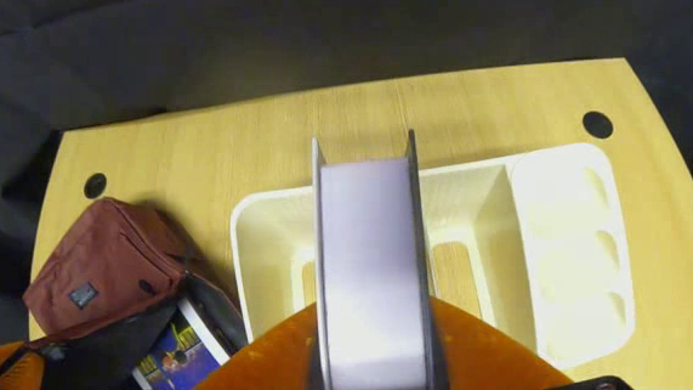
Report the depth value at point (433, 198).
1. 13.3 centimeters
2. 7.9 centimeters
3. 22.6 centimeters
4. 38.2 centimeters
4
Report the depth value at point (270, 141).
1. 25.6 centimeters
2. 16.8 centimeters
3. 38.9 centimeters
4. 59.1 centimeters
4
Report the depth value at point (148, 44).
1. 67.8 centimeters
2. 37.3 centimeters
2
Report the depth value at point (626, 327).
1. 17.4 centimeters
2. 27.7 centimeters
2
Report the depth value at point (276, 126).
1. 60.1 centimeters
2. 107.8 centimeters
1
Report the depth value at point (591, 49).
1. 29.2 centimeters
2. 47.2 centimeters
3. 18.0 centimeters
2
